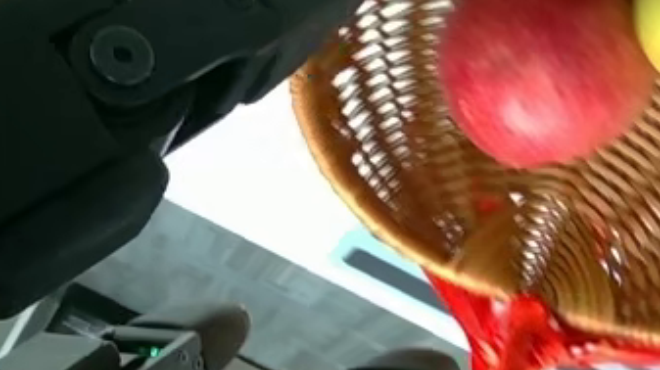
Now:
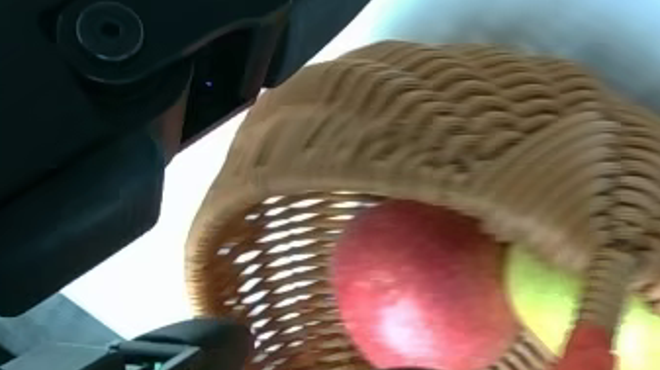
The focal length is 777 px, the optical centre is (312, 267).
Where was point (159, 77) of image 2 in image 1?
on the gripper
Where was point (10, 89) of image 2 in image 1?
on the gripper
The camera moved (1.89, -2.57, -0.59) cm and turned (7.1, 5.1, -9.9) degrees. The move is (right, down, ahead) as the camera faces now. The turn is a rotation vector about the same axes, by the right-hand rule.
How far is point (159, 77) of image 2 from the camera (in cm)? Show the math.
In image 1: it moves with the camera, so can't triangulate
Depth by eye ≈ 8.8 cm
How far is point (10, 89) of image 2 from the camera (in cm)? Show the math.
In image 1: it moves with the camera, so can't triangulate
Depth by eye ≈ 7.9 cm
